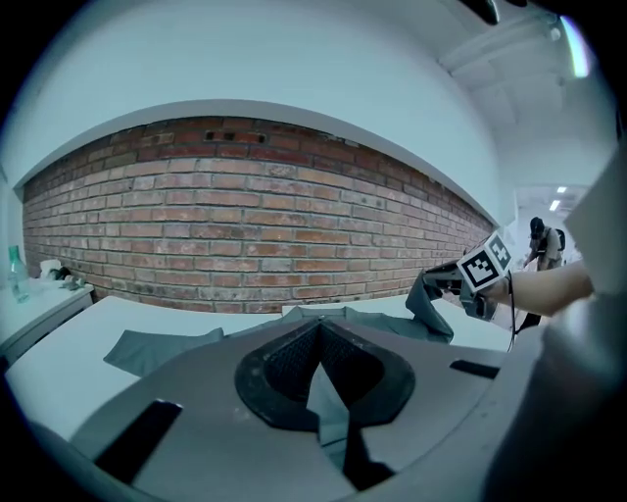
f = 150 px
point (384,142) vs point (409,174) farther - point (409,174)
depth to point (274,262) - 0.541 meters
depth to point (216,274) - 0.477 meters
